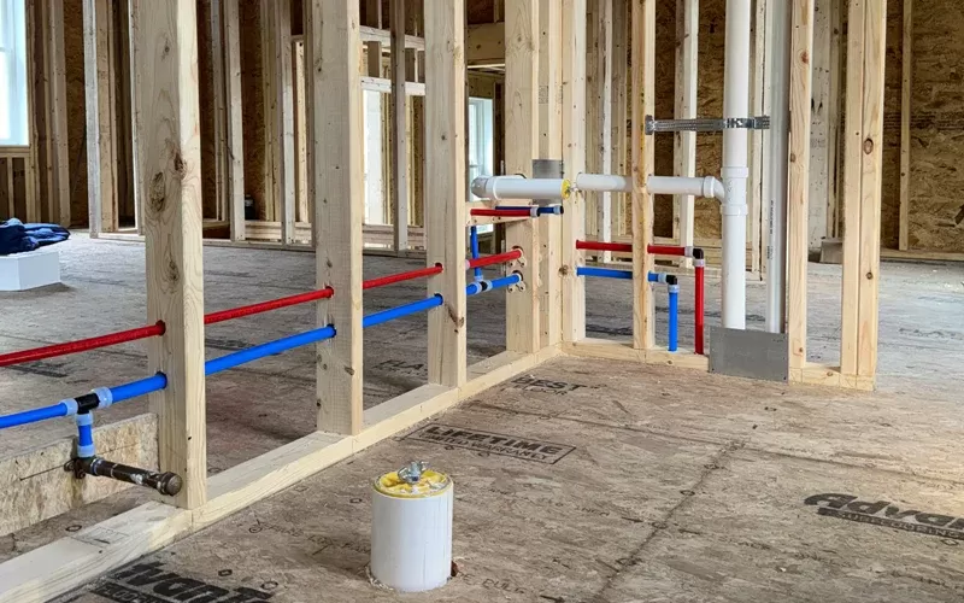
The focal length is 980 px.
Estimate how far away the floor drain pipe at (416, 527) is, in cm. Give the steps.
Endpoints: (413, 462), (410, 592)
Real size ~ 26.9 cm
Apparent size = sqrt((413 - 410)**2 + (592 - 462)**2) = 130 px
Distance from the camera = focal length * real size / apparent size = 980 * 26.9 / 130 = 202.8 cm
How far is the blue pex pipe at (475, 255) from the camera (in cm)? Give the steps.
Endpoints: (472, 225), (478, 281)
Real size ~ 23.5 cm
Apparent size = sqrt((478 - 472)**2 + (281 - 225)**2) = 56 px
Distance from the camera = focal length * real size / apparent size = 980 * 23.5 / 56 = 411.2 cm
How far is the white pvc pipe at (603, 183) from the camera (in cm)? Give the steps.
Endpoints: (575, 181), (631, 184)
Real size ~ 24.4 cm
Apparent size = sqrt((631 - 575)**2 + (184 - 181)**2) = 56 px
Distance from the camera = focal length * real size / apparent size = 980 * 24.4 / 56 = 427.0 cm
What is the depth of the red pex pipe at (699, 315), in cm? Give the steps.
Endpoints: (699, 266), (699, 354)
Real size ~ 37.2 cm
Apparent size = 354 - 266 = 88 px
Distance from the camera = focal length * real size / apparent size = 980 * 37.2 / 88 = 414.3 cm
